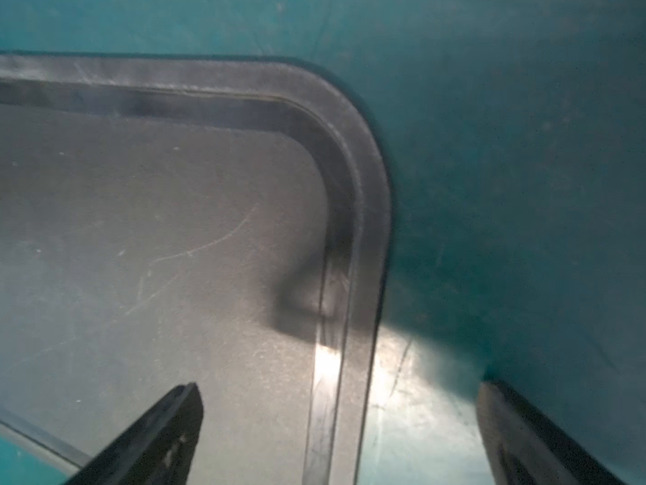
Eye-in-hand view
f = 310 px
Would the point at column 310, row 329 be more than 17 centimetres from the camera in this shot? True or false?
false
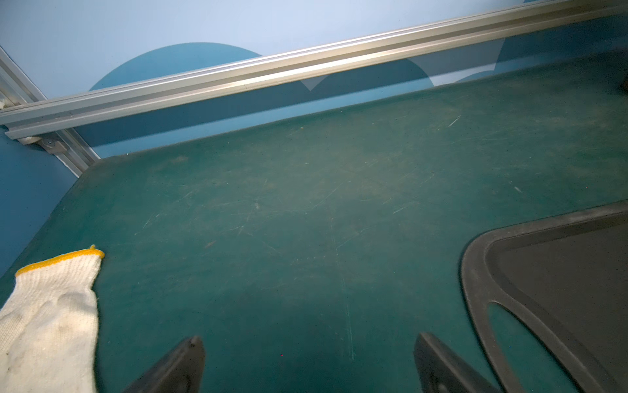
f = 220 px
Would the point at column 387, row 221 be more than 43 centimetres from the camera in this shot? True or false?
false
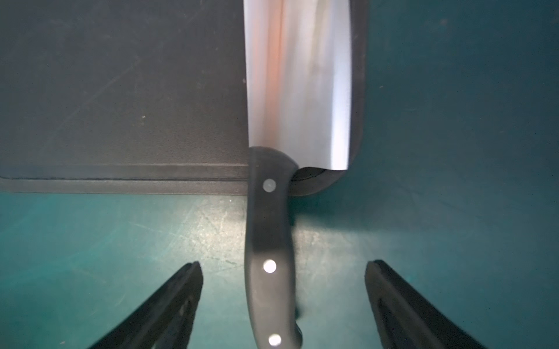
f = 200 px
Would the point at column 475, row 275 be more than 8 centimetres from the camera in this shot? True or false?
true
